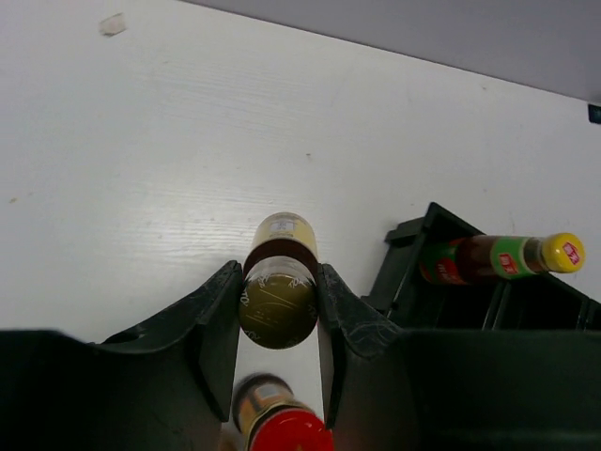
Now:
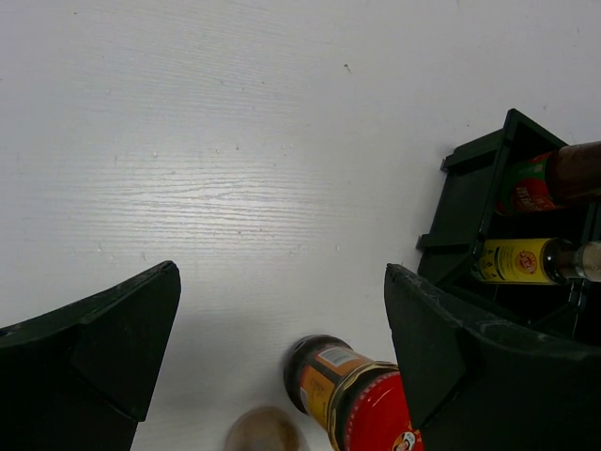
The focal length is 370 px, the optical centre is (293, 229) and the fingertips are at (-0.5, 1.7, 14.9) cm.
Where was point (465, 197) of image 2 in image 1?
[394, 269]
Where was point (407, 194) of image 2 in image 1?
[352, 260]
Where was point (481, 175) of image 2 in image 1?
[407, 251]
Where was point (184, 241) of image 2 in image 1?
[165, 291]
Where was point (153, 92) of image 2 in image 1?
[152, 174]
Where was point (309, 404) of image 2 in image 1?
[242, 426]
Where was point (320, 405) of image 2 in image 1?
[246, 427]
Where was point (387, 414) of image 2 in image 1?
[280, 436]
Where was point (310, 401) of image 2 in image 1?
[242, 424]
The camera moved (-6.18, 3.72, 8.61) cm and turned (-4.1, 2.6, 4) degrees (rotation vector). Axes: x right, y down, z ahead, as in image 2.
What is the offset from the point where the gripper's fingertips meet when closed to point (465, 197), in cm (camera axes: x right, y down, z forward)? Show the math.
Match in image 1: (394, 269)
Lens distortion: small
Corrected for the turn = (394, 269) rotated by (4.1, -2.6, -4) degrees = (377, 236)
Shift in x = 377 − 465 = -88 px
Pixels from centre = 377 − 293 = 84 px
Depth = (focal length × move right − pixels from centre × move ahead) ÷ shift = (370 × (-6.18) − 84 × 8.61) ÷ (-88) = (-2286.6 − 723.24) ÷ (-88) = -3009.84 ÷ (-88) = 34.2 cm
Right of the camera = (x − centre x) × depth ÷ focal length = (465 − 293) × 34.2 ÷ 370 = 15.9 cm
Down from the camera = (y − centre y) × depth ÷ focal length = (197 − 229) × 34.2 ÷ 370 = -3.0 cm
From the fingertips = (right, down, depth) − fingertips = (15.9, -3.0, 34.2) − (-0.5, 1.7, 14.9) = (16.4, -4.7, 19.3) cm
Between the fingers? no
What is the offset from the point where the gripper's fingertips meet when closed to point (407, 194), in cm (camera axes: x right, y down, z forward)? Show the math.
Match in image 1: (352, 260)
Lens distortion: small
Corrected for the turn = (352, 260) rotated by (4.1, -2.6, -4) degrees = (336, 230)
Shift in x = 336 − 407 = -71 px
Pixels from centre = 336 − 293 = 43 px
Depth = (focal length × move right − pixels from centre × move ahead) ÷ shift = (370 × (-6.18) − 43 × 8.61) ÷ (-71) = (-2286.6 − 370.23) ÷ (-71) = -2656.83 ÷ (-71) = 37.4 cm
Right of the camera = (x − centre x) × depth ÷ focal length = (407 − 293) × 37.4 ÷ 370 = 11.5 cm
Down from the camera = (y − centre y) × depth ÷ focal length = (194 − 229) × 37.4 ÷ 370 = -3.5 cm
From the fingertips = (right, down, depth) − fingertips = (11.5, -3.5, 37.4) − (-0.5, 1.7, 14.9) = (12.0, -5.2, 22.5) cm
Between the fingers? no
